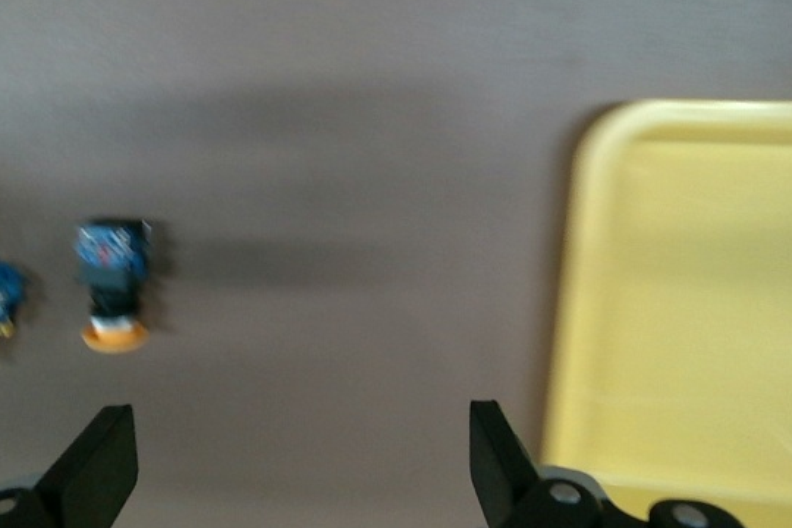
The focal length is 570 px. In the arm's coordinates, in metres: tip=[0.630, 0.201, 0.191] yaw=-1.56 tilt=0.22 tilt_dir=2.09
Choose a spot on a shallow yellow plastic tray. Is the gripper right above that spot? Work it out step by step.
Shallow yellow plastic tray: at (678, 383)
Where the gripper would land: (378, 236)
Offset right in the image ≈ 0.180 m
Offset up in the image ≈ -0.086 m
Image right, in the arm's axes = (cos(yaw), sin(yaw)) = (cos(-1.56), sin(-1.56)) = (0.011, -1.000)
Image up, in the arm's axes = (-sin(yaw), cos(yaw)) = (1.000, 0.011)
Move = offset right × image right + offset up × image up = 0.180 × (0.011, -1.000) + (-0.086) × (1.000, 0.011) = (-0.084, -0.181) m
Goal = tip + move = (0.630, 0.201) + (-0.084, -0.181) = (0.546, 0.020) m
Distance to move = √((-0.084)² + (-0.181)²) = 0.200 m
Lined up (within 0.02 m)? 0.200 ≥ 0.02, so no
